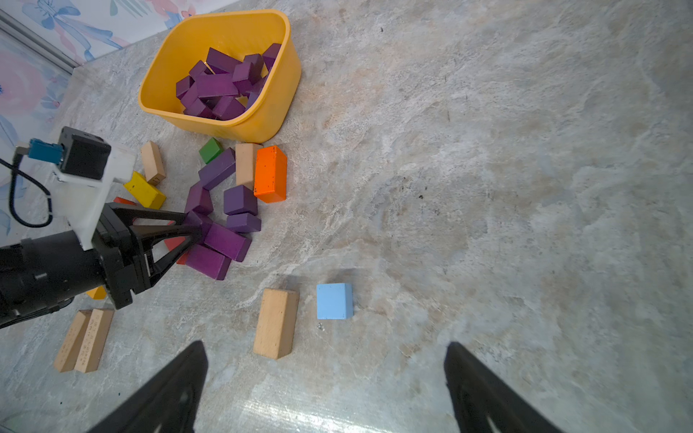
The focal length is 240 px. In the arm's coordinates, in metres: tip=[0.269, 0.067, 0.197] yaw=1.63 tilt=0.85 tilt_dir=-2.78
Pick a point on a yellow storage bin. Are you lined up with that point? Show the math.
Yellow storage bin: at (263, 127)
Where the gripper would land if it went straight down: (386, 325)
Error right in the picture ≈ -0.148 m
Error up in the picture ≈ 0.235 m
Picture right, in the arm's axes = (cos(yaw), sin(yaw)) = (cos(1.63), sin(1.63)) = (-0.059, 0.998)
Picture up, in the arm's axes = (-sin(yaw), cos(yaw)) = (-0.998, -0.059)
Move = error right × picture right + error up × picture up = -0.148 × (-0.059, 0.998) + 0.235 × (-0.998, -0.059) = (-0.226, -0.162) m
New position = tip + move = (0.269, 0.067) + (-0.226, -0.162) = (0.043, -0.095) m
Length of the move = √((-0.226)² + (-0.162)²) = 0.278 m
Lined up (within 0.02 m)? 0.278 ≥ 0.02, so no
